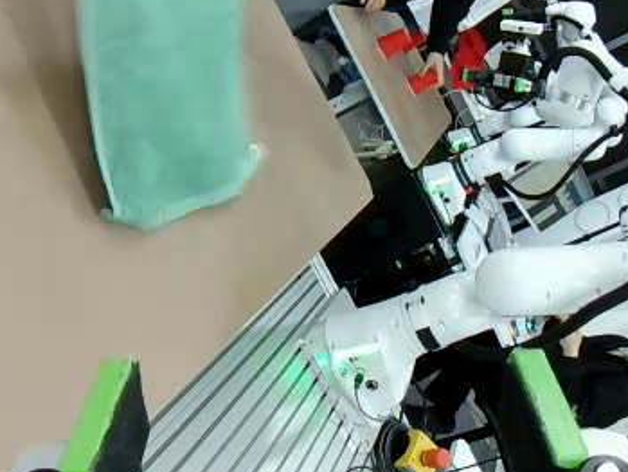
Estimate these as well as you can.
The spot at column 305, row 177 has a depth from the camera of 0.990 meters.
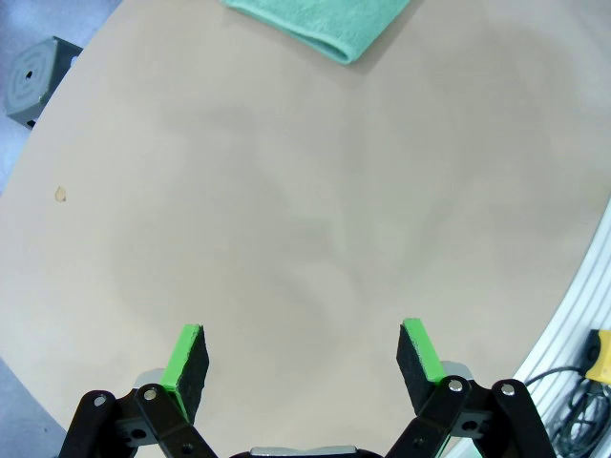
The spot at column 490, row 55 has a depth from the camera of 0.289 meters.
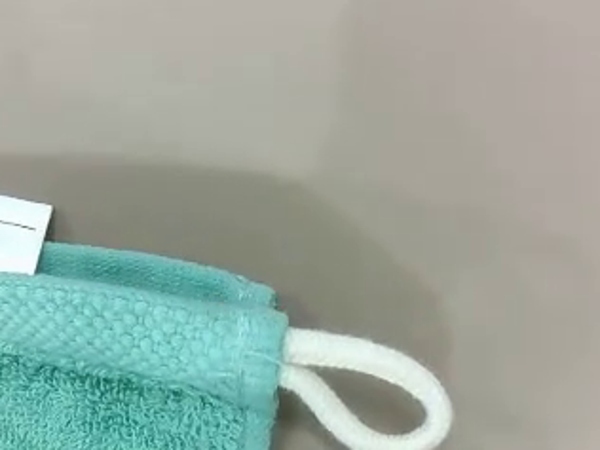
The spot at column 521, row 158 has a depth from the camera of 0.138 meters.
